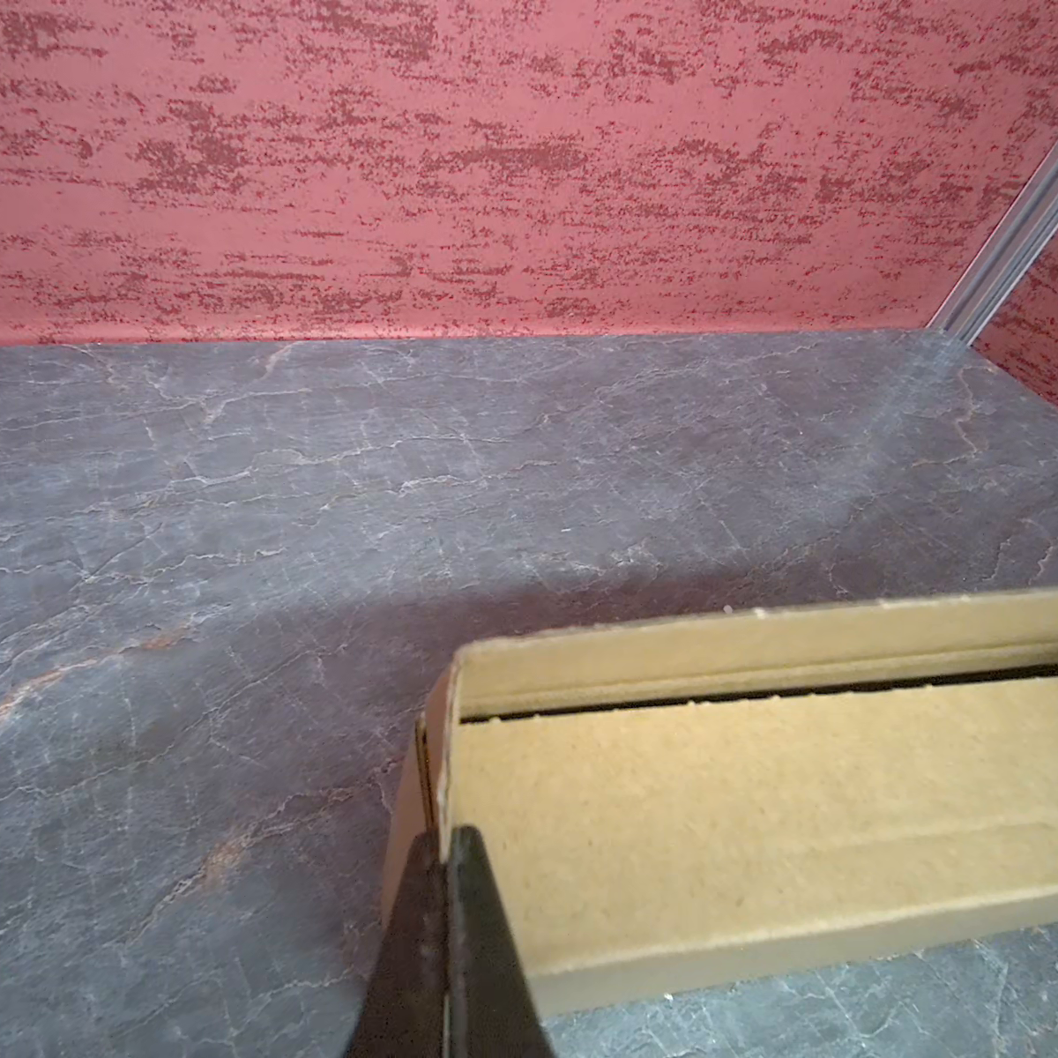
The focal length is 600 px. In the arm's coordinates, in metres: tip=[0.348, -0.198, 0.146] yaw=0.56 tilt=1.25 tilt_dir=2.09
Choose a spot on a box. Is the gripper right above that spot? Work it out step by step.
Box: pixel (761, 791)
Spot straight below the gripper: (389, 1021)
Gap right in the picture ≈ 0.071 m
Gap up in the picture ≈ 0.021 m
Picture right, in the arm's axes = (cos(yaw), sin(yaw)) = (cos(0.56), sin(0.56)) = (0.847, 0.531)
Picture up, in the arm's axes = (-sin(yaw), cos(yaw)) = (-0.531, 0.847)
Move = gap right * picture right + gap up * picture up = 0.071 * (0.847, 0.531) + 0.021 * (-0.531, 0.847) = (0.049, 0.055) m
New position = tip + move = (0.348, -0.198) + (0.049, 0.055) = (0.397, -0.143) m
Length of the move = sqrt(0.049^2 + 0.055^2) = 0.074 m
Lined up (within 0.02 m)? 0.074 >= 0.02, so no
